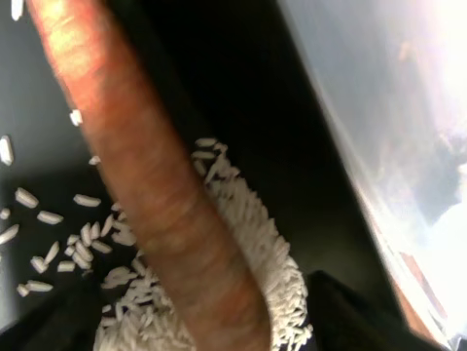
Operator: The carrot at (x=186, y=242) is the target. How far do I shift sideways and vertically to align (m)? Round it. Positive means right and down.
Robot: (0.00, -0.02)
Operator: please estimate depth for the carrot
Answer in m. Round it.
Robot: 0.08
